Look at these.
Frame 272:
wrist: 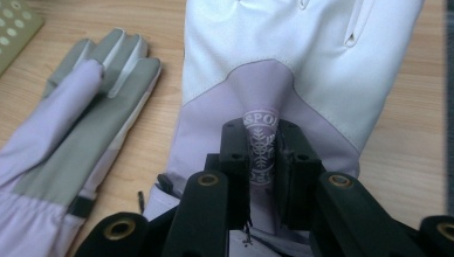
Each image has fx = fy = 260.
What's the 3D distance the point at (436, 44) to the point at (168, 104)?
roughly 0.250 m
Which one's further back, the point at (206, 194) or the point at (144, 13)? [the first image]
the point at (144, 13)
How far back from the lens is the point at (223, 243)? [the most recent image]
roughly 0.050 m
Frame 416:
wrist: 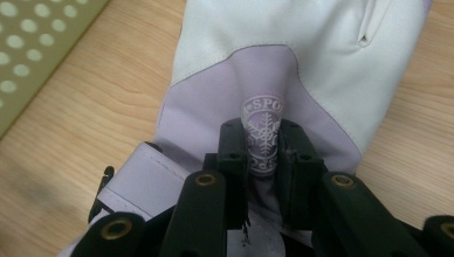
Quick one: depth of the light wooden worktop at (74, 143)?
roughly 0.191 m
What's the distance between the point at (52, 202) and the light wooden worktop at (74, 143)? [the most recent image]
roughly 0.043 m
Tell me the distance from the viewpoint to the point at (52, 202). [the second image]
roughly 0.177 m
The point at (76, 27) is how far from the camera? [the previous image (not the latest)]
roughly 0.340 m
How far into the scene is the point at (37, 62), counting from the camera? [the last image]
roughly 0.202 m
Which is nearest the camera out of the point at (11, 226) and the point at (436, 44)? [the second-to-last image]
the point at (11, 226)
